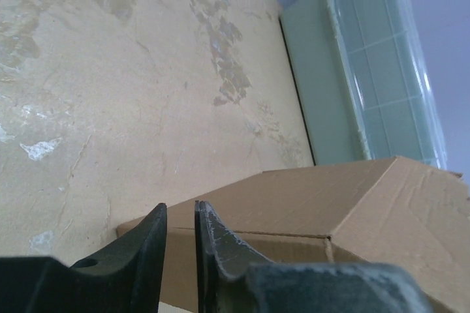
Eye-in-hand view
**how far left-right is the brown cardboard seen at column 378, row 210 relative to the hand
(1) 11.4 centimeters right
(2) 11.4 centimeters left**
1

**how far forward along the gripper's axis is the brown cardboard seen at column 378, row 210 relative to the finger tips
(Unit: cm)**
0.6 centimeters

